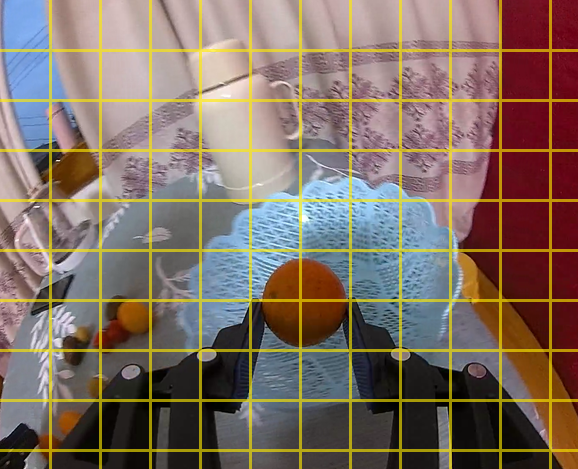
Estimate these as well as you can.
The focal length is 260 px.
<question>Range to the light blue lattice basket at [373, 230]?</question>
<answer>About 23.8 cm</answer>
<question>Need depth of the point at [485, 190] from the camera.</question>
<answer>About 79.1 cm</answer>
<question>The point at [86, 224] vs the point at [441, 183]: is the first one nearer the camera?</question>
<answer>Yes</answer>
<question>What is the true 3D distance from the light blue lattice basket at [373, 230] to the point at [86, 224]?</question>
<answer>About 64.3 cm</answer>
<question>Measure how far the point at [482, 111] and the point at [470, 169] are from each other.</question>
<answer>About 21.6 cm</answer>
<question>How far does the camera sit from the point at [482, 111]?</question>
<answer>About 61.8 cm</answer>
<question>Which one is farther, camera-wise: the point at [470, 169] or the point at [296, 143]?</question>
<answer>The point at [470, 169]</answer>
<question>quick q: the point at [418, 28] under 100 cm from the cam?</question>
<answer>Yes</answer>
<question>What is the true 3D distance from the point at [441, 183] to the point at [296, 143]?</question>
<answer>About 51.8 cm</answer>
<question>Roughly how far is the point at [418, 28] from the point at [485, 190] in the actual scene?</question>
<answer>About 66.6 cm</answer>
